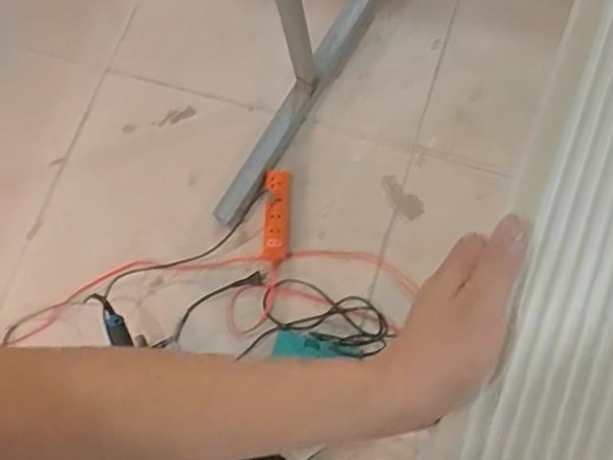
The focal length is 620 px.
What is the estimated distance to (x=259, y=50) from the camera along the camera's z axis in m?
1.609

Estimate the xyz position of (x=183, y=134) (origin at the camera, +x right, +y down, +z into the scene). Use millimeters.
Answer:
(-303, -236, 1517)

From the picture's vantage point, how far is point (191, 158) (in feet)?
4.889

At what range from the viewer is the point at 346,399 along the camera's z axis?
344 mm

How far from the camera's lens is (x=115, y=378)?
327 mm

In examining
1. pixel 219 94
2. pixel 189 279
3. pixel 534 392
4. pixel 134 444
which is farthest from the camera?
pixel 219 94

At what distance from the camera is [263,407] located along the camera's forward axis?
1.120 feet

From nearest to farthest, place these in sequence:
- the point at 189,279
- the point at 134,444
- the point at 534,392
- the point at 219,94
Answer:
1. the point at 134,444
2. the point at 534,392
3. the point at 189,279
4. the point at 219,94

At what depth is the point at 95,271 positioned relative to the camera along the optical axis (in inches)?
56.83

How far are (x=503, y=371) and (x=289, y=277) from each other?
3.381 ft

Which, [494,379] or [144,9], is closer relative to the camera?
[494,379]

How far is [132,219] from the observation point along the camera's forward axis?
4.836ft

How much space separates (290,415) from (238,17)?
4.830 feet

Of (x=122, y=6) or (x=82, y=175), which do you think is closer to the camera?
(x=82, y=175)

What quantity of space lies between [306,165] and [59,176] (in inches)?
24.42

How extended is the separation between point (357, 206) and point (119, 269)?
570 mm

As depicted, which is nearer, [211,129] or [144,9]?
[211,129]

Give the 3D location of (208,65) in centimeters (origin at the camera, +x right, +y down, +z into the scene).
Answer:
(-25.8, -43.2, 162.0)

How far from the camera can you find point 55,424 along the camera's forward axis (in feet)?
1.023

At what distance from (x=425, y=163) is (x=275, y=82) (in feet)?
1.485

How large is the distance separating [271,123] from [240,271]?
371 millimetres

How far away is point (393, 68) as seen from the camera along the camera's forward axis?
5.054ft

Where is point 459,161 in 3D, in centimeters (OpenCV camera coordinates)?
(36.1, -16.2, 145.1)
